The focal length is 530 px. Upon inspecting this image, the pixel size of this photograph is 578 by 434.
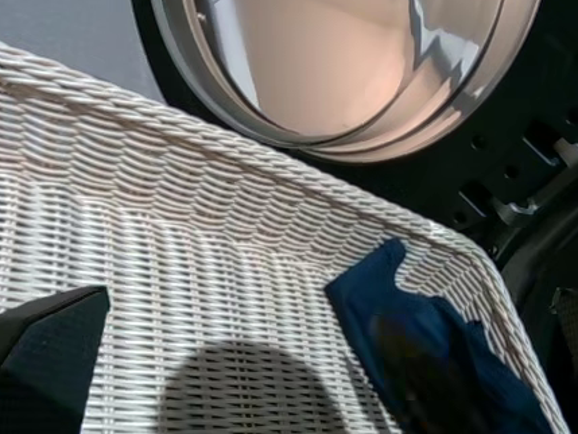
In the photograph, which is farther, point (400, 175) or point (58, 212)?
point (400, 175)

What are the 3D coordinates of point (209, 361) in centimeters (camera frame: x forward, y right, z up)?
(28.9, -4.4, -8.0)

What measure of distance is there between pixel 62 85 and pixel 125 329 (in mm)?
124

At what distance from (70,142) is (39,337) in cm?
22.0

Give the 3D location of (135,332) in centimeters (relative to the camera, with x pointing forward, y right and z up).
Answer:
(27.1, -8.0, -6.0)

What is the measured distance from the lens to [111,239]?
0.292 m

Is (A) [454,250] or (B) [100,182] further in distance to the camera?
(A) [454,250]

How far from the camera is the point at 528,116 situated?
1.234 ft

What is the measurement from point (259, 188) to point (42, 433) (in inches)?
10.36

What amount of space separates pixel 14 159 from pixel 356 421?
0.251 metres

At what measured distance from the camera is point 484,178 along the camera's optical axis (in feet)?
1.347

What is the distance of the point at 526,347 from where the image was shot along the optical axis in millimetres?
407

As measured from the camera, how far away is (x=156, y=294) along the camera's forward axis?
292 millimetres

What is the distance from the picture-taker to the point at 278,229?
1.196 feet

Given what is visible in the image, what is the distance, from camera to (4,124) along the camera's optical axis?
0.857 feet

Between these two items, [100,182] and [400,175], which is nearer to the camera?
[100,182]

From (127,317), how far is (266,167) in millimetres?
121

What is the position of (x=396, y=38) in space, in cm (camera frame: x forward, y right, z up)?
(36.4, 7.2, 11.9)

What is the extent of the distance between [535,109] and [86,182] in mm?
296

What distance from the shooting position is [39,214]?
0.272 metres

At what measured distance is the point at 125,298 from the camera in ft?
0.912
